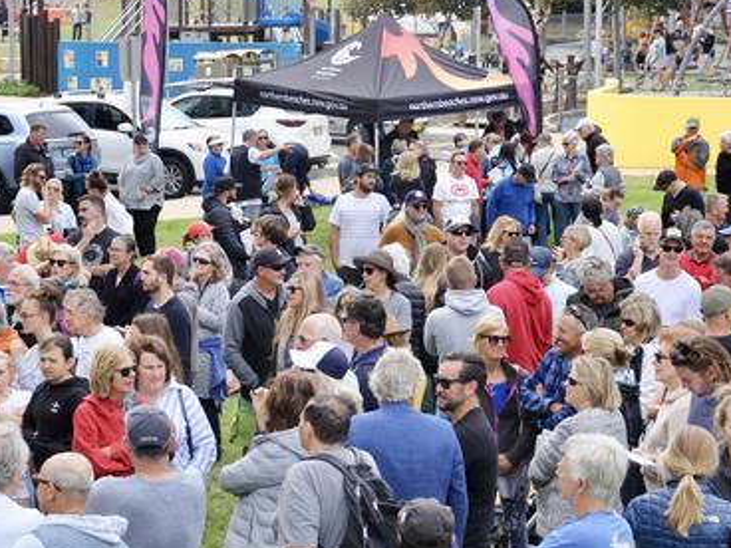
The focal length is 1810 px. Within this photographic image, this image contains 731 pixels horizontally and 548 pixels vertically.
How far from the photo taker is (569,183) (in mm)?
19255

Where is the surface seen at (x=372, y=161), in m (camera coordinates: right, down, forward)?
(0.07, -1.21, 19.55)

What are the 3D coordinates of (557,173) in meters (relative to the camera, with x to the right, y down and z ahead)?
(2.03, -1.06, 19.33)

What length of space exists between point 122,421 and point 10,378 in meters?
1.30

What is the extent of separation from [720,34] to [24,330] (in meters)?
37.3

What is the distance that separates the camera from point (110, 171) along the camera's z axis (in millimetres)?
27503

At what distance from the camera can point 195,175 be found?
27.2m

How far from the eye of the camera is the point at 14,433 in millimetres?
6227

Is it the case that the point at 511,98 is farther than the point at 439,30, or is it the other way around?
the point at 439,30

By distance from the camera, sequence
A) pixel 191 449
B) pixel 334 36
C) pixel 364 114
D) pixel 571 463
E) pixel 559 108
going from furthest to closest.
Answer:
1. pixel 334 36
2. pixel 559 108
3. pixel 364 114
4. pixel 191 449
5. pixel 571 463

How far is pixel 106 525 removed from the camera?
598 cm

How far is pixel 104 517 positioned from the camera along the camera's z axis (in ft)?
20.3

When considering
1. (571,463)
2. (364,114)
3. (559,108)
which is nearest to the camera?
(571,463)

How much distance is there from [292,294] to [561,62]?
2923cm

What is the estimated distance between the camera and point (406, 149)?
68.2 feet

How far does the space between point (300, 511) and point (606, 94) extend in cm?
2515

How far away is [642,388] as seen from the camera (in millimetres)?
9126

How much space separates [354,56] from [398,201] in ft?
5.20

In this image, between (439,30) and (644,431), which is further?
(439,30)

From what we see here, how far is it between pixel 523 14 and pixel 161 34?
3.97m

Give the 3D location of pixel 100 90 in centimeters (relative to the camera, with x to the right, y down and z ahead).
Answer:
(-499, -346, 3410)

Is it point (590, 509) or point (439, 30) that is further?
point (439, 30)

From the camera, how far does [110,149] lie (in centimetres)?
2764
